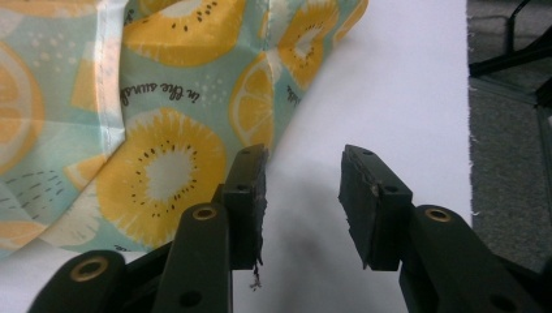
[request] Which sits closer to the camera, the spot at pixel column 419, row 247 or the spot at pixel column 167, row 193, in this frame?
[reply] the spot at pixel column 419, row 247
[request] In this picture, how far from the camera is the spot at pixel column 186, row 241, in meters?
[reply] about 0.061 m
[request] Camera distance of the spot at pixel column 60, row 200, in meters?
[reply] about 0.090 m
[request] Checking: how far is the spot at pixel column 520, row 17 from my camera right now, in meters?
[reply] about 1.345 m
[request] Estimate how far the spot at pixel column 167, row 193 lies from the spot at pixel column 74, row 176 in the physical scene. [meters]
[reply] about 0.029 m
[request] Camera distance of the spot at pixel column 74, row 176, in meters?
[reply] about 0.090 m
